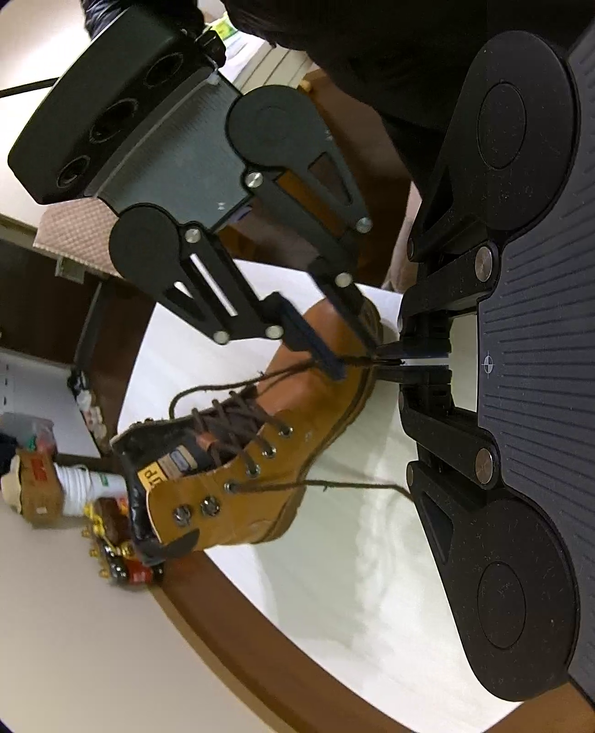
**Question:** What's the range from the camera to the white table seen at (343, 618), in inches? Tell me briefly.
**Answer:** Estimated at 11.0 inches.

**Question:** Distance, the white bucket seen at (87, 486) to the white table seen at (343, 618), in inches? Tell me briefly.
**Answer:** Best guess: 78.5 inches.

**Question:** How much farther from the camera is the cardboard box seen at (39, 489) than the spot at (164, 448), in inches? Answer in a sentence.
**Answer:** I'd say 44.6 inches.

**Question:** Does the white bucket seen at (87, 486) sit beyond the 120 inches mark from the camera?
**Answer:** No

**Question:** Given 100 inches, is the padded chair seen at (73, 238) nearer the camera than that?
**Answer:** Yes

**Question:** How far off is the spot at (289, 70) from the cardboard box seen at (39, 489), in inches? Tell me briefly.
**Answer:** About 85.4 inches, straight-line.

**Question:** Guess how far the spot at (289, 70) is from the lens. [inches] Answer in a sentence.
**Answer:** It's 26.2 inches away.

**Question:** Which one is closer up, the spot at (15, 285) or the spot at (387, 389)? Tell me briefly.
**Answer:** Closer: the spot at (387, 389)

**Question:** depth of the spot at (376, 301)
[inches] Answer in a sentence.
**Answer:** The camera is 13.5 inches from the spot at (376, 301).

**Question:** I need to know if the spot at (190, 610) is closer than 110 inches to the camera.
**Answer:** Yes

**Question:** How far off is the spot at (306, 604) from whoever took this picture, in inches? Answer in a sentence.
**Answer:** That's 12.1 inches.

